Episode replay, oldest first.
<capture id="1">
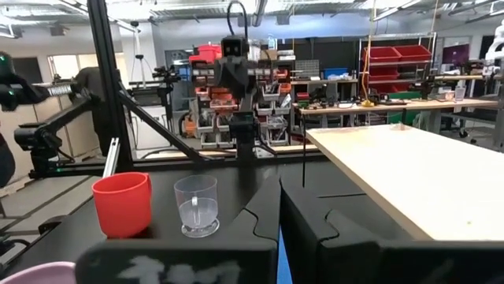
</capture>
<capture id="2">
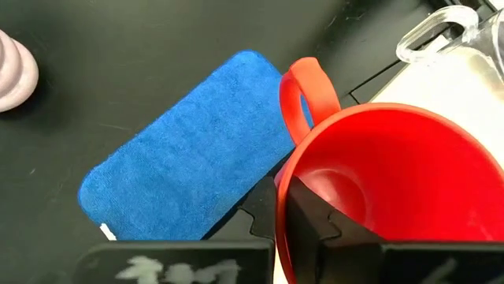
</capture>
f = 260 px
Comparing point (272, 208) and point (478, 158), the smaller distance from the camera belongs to point (272, 208).
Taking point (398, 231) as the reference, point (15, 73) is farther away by 0.4 feet.
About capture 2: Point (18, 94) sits 0.9 feet from the camera.
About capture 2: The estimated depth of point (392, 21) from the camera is 1.3 feet.
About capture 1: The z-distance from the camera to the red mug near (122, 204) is 1.3 feet.
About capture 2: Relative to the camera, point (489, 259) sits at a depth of 0.1 feet.
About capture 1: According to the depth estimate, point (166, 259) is 0.1 feet from the camera.
